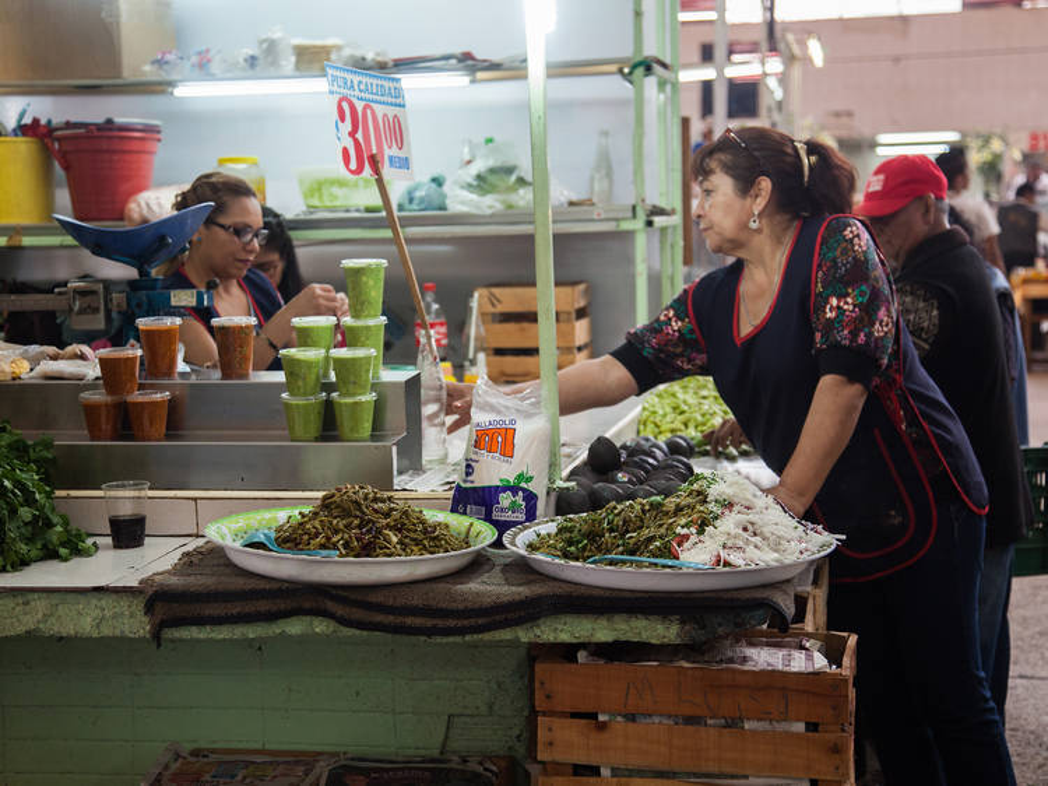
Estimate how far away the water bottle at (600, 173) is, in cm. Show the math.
Endpoints: (601, 129), (601, 206)
Actual size ≈ 38.0 cm
Apparent size = 206 - 129 = 77 px
Focal length ≈ 1140 px
Depth = focal length × actual size / apparent size = 1140 × 38.0 / 77 = 562.6 cm
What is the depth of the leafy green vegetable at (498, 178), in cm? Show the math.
Endpoints: (464, 185), (530, 181)
Actual size ≈ 30.8 cm
Apparent size = √((530 - 464)² + (185 - 181)²) = 66 px
Depth = focal length × actual size / apparent size = 1140 × 30.8 / 66 = 532.0 cm
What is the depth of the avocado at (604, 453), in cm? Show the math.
Endpoints: (603, 435), (603, 475)
Actual size ≈ 9.8 cm
Apparent size = 475 - 435 = 40 px
Depth = focal length × actual size / apparent size = 1140 × 9.8 / 40 = 279.3 cm
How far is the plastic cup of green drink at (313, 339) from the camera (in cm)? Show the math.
Endpoints: (325, 315), (325, 379)
Actual size ≈ 14.3 cm
Apparent size = 379 - 315 = 64 px
Depth = focal length × actual size / apparent size = 1140 × 14.3 / 64 = 254.7 cm
